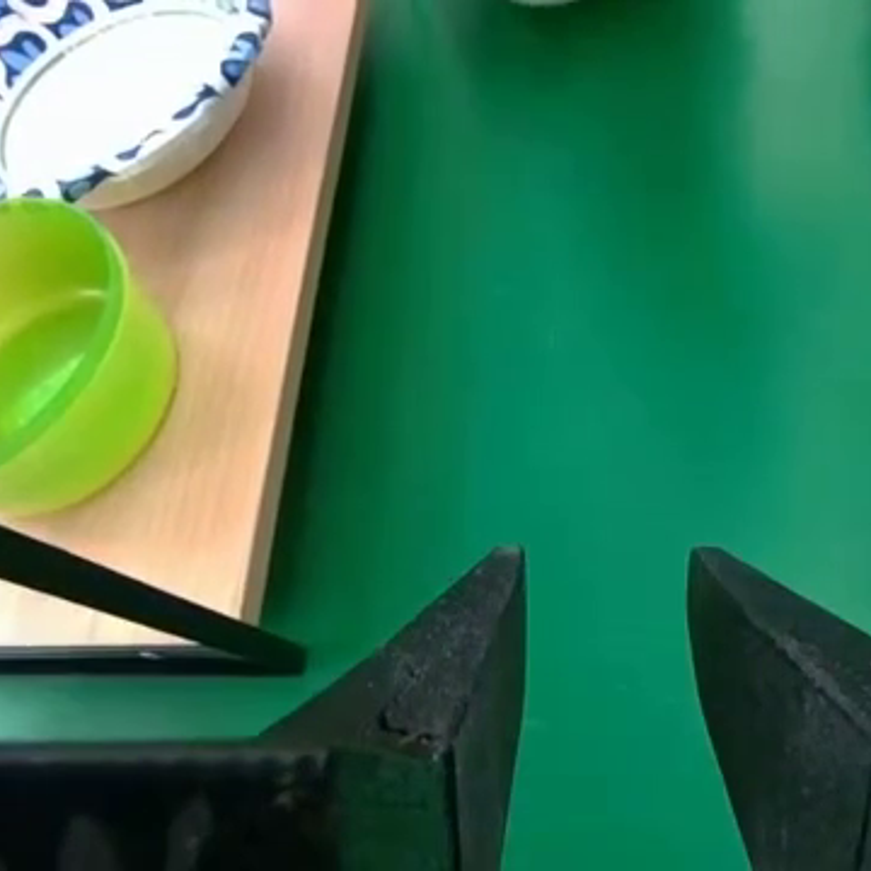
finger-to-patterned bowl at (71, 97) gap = 16.2 inches
